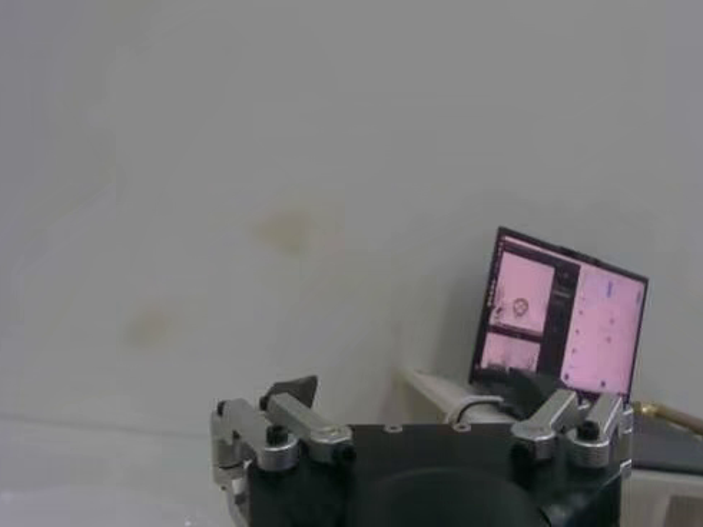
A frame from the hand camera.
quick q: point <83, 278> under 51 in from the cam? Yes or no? Yes.
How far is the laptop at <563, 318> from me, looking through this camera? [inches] 29.4 in.
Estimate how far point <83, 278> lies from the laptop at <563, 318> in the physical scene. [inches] 27.5 in.
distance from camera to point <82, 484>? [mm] 505 mm.
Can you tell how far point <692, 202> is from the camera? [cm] 90.1 cm.
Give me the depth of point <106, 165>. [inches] 25.0 in.
